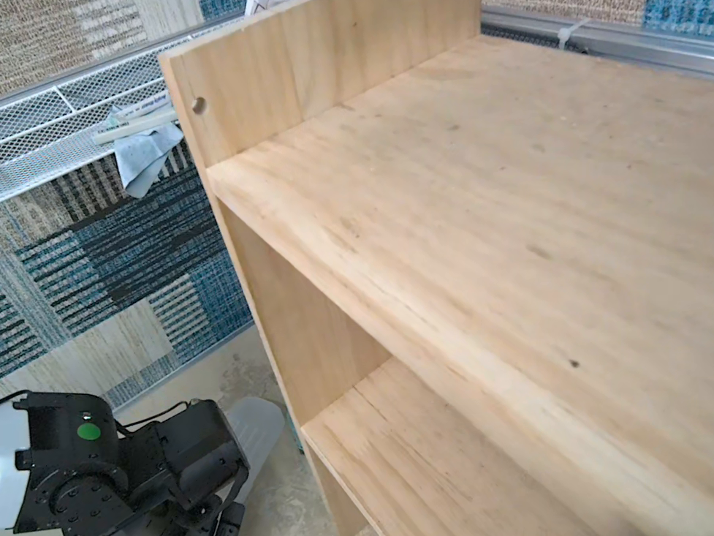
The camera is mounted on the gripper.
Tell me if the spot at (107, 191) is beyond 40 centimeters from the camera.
yes
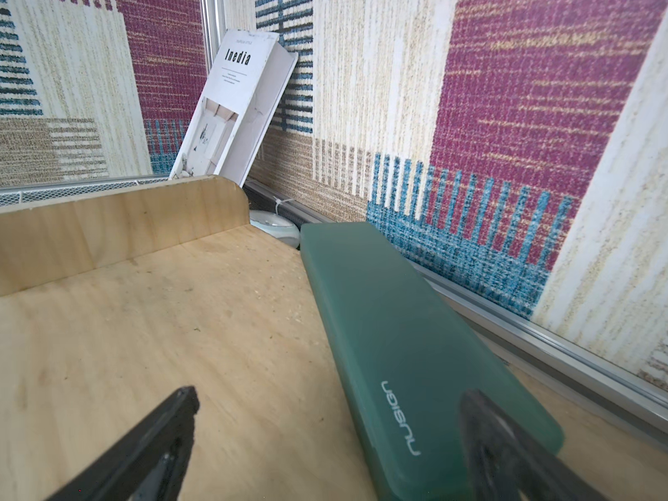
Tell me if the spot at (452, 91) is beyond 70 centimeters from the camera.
no
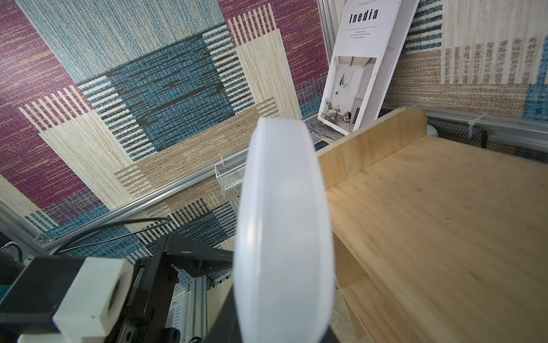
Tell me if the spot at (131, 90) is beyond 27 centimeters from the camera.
yes
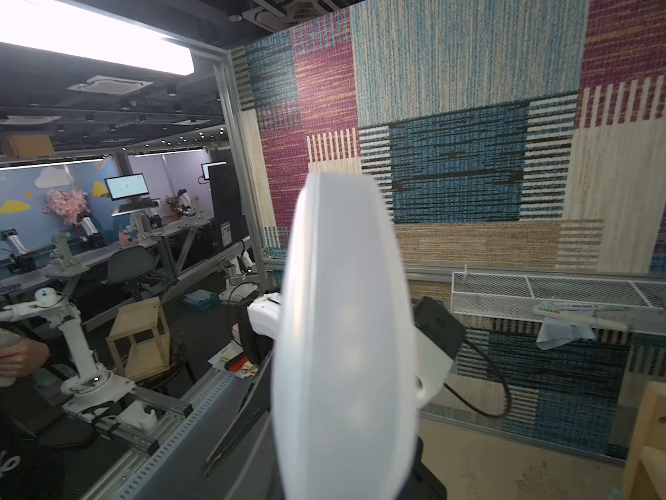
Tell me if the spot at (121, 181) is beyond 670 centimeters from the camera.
no
